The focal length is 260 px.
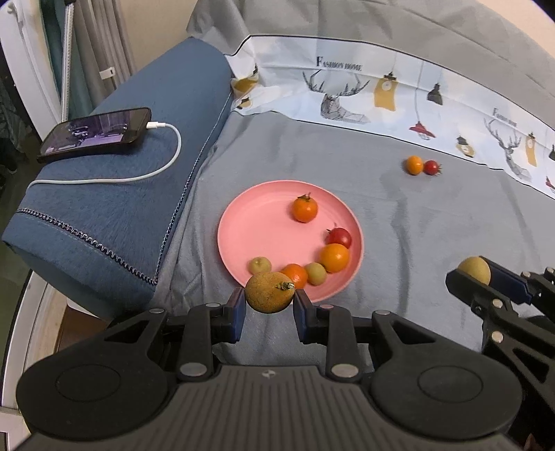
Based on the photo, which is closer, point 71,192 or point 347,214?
point 71,192

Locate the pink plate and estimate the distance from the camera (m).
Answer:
(249,222), 0.370 m

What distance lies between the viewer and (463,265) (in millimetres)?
140

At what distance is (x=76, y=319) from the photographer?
0.695 metres

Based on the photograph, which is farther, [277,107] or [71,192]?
[277,107]

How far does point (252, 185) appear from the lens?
415mm

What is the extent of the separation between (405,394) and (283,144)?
48.8 cm

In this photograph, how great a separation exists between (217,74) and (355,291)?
0.488 meters

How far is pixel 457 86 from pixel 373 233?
0.603 metres

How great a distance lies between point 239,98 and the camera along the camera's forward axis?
1.921 ft

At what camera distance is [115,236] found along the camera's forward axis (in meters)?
0.220

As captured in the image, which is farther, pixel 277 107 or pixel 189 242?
pixel 277 107

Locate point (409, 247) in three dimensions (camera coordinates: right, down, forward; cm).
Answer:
(21.5, 2.4, 36.0)

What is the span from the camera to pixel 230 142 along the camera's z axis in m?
0.478

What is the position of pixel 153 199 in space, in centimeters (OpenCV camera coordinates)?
(-13.8, -3.8, 27.8)

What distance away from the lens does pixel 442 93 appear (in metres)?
0.554

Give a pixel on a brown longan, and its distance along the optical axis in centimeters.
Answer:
(270, 292), 13.5 centimeters

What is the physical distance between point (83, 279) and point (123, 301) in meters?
0.055

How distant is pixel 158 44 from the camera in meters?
0.711
